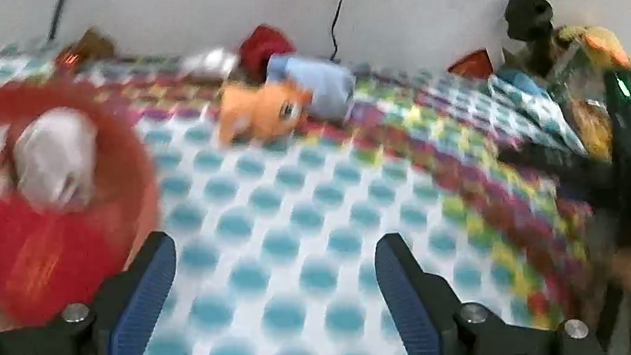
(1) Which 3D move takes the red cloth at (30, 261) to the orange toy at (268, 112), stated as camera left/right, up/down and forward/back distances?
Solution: Right by 4.3 inches; up by 3.1 inches; forward by 6.6 inches
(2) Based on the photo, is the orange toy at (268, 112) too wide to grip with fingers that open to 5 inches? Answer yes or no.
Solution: No
